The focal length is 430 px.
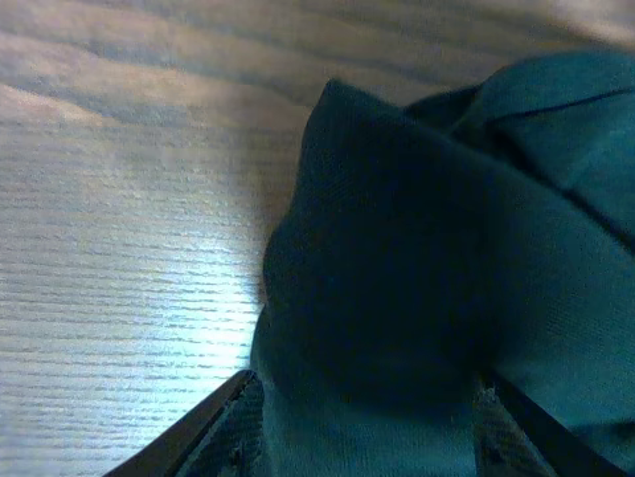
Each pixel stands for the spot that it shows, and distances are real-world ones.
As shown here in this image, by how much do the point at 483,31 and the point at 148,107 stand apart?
0.404 feet

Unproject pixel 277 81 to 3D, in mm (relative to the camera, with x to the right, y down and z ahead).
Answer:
(-14, -55, 153)

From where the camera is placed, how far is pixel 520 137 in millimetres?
126

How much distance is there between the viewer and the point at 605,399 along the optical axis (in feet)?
0.309

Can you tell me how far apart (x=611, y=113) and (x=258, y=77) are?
0.116 m

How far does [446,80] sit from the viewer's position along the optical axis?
15.5cm

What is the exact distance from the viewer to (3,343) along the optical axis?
16.1 centimetres

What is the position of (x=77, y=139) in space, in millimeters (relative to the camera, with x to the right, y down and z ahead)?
(-81, -34, 154)

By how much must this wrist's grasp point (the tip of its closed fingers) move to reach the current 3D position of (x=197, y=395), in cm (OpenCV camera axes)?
(-5.3, 2.5, 7.1)

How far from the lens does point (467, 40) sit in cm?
15.3

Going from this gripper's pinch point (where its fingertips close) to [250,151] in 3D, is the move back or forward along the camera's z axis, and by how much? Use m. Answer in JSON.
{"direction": "forward", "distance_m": 0.061}

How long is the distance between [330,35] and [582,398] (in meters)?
0.136

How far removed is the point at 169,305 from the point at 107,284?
23 millimetres

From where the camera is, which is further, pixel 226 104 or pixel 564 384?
pixel 226 104

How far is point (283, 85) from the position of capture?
0.154m

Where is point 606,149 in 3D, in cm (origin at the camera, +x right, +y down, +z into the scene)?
(8.8, -2.7, 12.2)

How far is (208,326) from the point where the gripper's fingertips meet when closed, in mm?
83

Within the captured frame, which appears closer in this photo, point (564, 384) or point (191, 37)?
point (564, 384)

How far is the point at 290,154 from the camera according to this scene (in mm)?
157

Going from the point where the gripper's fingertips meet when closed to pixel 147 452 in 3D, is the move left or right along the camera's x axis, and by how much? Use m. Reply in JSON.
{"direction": "left", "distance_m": 0.032}

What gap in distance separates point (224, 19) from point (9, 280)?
11.7 centimetres

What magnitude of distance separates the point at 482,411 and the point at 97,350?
0.449 feet

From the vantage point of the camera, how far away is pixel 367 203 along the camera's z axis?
0.113 metres

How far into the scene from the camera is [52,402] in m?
0.164

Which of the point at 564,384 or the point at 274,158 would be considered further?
the point at 274,158
